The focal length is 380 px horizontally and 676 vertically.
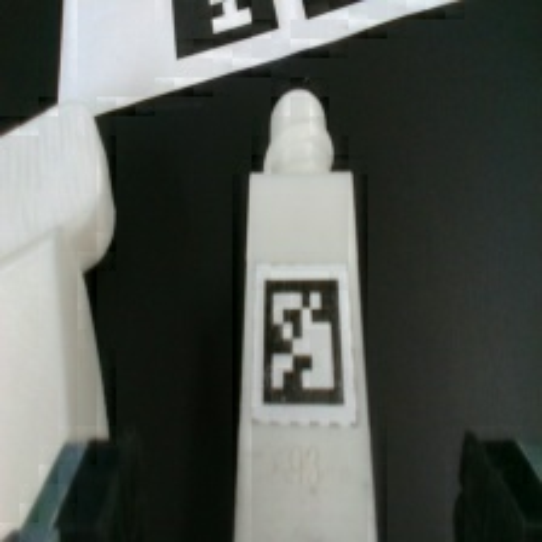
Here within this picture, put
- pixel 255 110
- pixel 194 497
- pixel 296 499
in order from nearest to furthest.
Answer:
pixel 296 499 < pixel 194 497 < pixel 255 110

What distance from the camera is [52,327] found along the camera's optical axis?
0.323 ft

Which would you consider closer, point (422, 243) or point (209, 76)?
point (422, 243)

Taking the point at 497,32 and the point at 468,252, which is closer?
the point at 468,252

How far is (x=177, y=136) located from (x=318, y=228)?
8.0cm

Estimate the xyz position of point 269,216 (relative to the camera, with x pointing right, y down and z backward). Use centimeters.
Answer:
(-0.1, -0.8, -10.6)

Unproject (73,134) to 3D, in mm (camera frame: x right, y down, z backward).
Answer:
(-68, -25, -130)

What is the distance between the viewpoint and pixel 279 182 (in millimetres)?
110

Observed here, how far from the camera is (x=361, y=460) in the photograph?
0.08m

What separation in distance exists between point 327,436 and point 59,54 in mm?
163

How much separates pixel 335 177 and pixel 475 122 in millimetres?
83

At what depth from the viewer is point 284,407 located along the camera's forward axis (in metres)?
0.09

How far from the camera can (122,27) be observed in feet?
0.60

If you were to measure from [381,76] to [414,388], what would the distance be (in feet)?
0.27

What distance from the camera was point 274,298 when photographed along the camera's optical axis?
0.10 m

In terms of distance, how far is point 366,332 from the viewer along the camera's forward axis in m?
0.13

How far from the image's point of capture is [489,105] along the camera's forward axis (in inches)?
6.30

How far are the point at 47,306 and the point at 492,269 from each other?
0.14 meters

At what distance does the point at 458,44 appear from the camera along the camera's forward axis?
172mm

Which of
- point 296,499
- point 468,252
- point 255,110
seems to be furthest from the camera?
point 255,110

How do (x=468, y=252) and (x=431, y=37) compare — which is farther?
(x=431, y=37)

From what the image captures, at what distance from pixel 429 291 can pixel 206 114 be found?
0.319 ft

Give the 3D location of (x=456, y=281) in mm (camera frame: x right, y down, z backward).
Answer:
(64, 3, -134)
